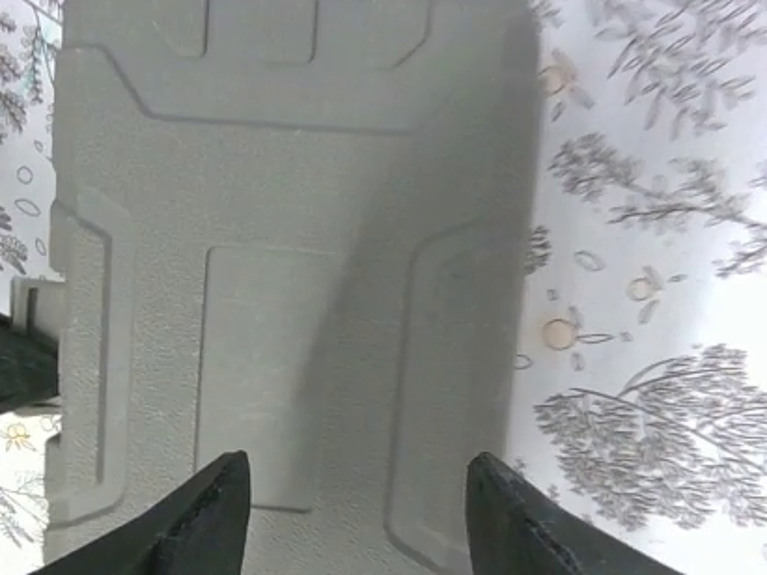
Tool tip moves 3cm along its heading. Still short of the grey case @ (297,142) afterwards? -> Yes
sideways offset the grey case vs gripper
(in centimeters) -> 1.4cm left
